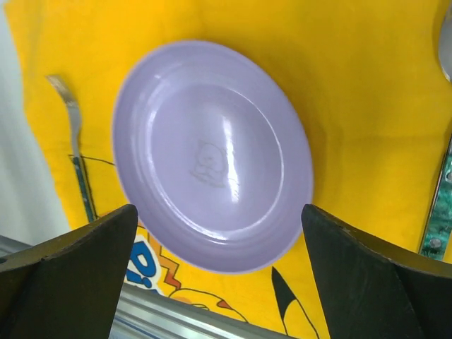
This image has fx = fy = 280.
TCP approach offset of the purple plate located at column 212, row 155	9 cm.
